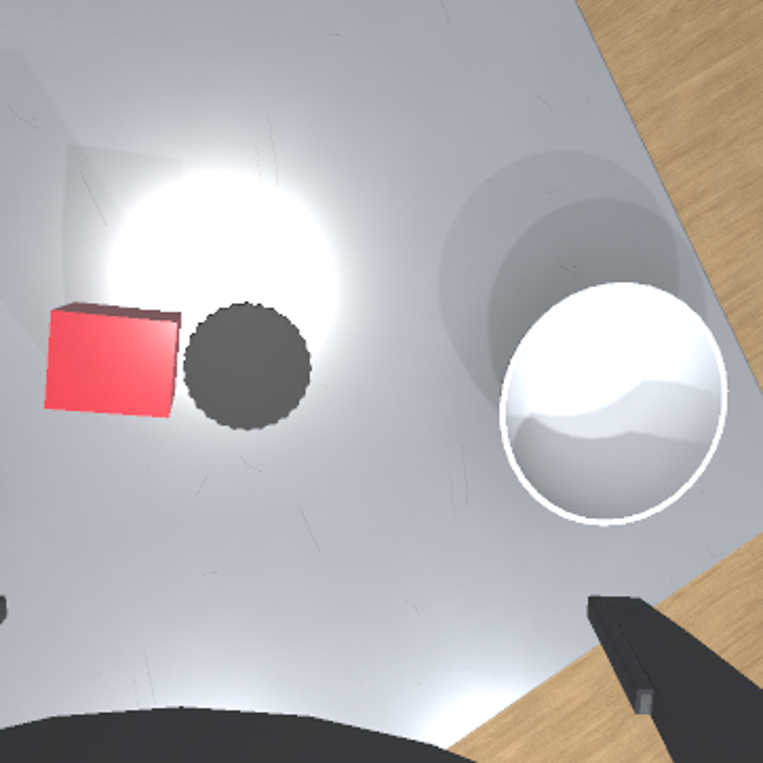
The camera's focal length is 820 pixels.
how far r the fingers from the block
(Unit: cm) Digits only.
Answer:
20.9
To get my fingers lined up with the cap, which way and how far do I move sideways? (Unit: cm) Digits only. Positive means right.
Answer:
-4.2
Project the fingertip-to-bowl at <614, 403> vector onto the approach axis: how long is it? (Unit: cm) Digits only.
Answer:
28.2
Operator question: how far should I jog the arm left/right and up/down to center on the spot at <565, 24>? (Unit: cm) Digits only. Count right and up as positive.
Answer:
+10.9, +13.7
